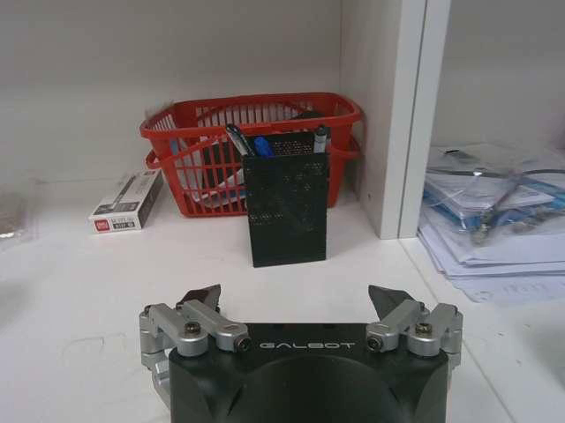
Would you say the small box at (126, 203) is behind point (323, 293), depth-wise, from the camera's view? Write 1 for yes and 0 for no.
1

What depth would a depth sensor at the camera report for point (212, 267) (centimetres)?
33.9 centimetres

How big is the depth gap between point (19, 158) and point (484, 176) (centimetres)?
19.9 centimetres

Camera-to-point (496, 252) range (centimetres)?
31.0 centimetres

